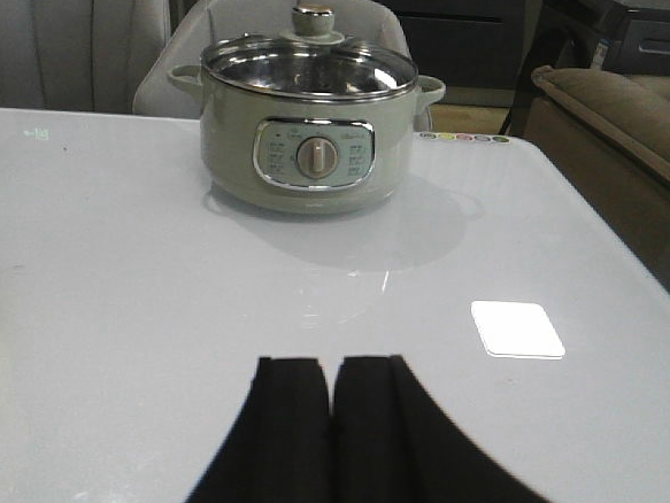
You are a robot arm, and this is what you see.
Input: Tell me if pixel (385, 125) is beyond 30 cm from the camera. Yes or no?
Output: yes
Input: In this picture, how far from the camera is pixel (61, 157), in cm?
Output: 69.5 cm
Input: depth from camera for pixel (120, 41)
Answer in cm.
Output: 136.1 cm
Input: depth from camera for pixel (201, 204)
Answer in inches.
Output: 24.7 in
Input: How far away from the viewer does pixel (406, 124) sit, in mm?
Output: 601 mm
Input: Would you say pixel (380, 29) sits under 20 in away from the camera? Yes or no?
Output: no
